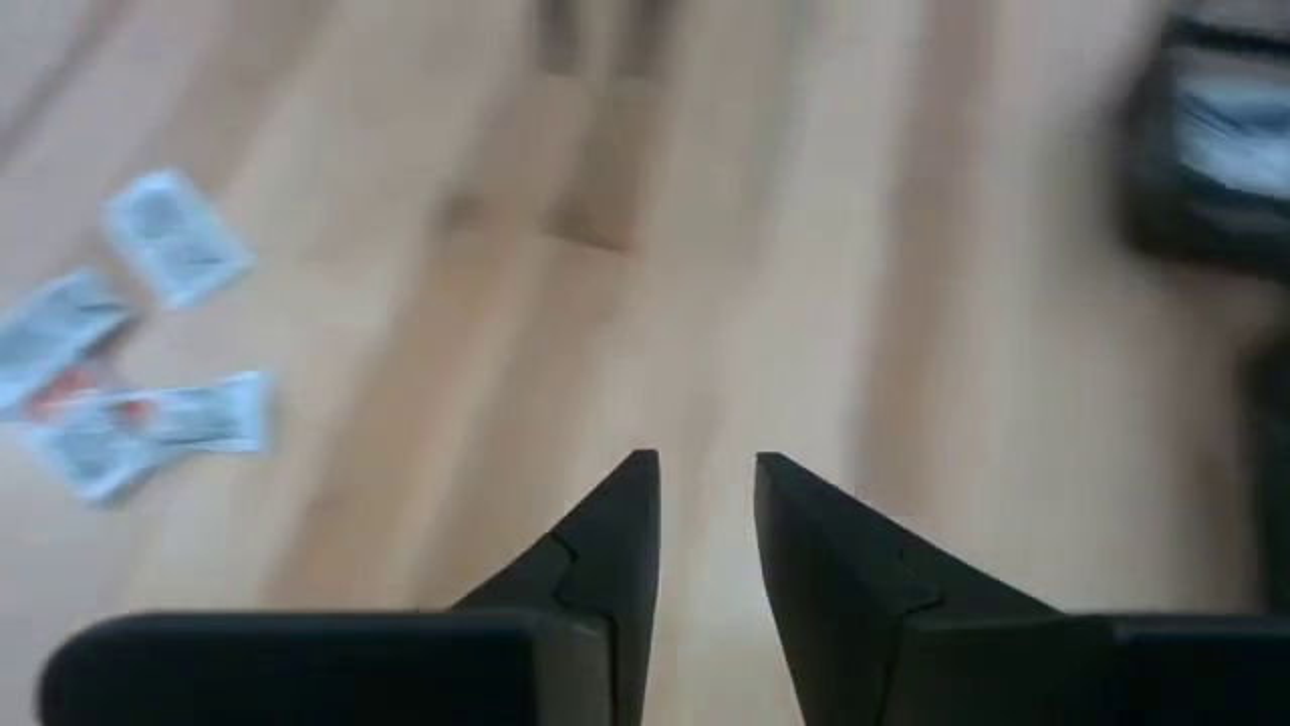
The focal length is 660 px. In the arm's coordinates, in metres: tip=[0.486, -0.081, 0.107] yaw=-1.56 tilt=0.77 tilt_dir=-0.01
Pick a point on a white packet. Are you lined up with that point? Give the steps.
White packet: pixel (172, 238)
Spot straight below the gripper: (670, 563)
Gap right in the image ~ -0.195 m
Gap up in the image ~ 0.120 m
Image right, in the arm's axes = (cos(yaw), sin(yaw)) = (cos(-1.56), sin(-1.56)) = (0.011, -1.000)
Image up, in the arm's axes = (-sin(yaw), cos(yaw)) = (1.000, 0.011)
Move = gap right * image right + gap up * image up = -0.195 * (0.011, -1.000) + 0.120 * (1.000, 0.011) = (0.118, 0.196) m
Goal = tip + move = (0.486, -0.081) + (0.118, 0.196) = (0.604, 0.115) m
Length of the move = sqrt(0.118**2 + 0.196**2) = 0.229 m
Lined up (within 0.02 m)? 0.229 >= 0.02, so no
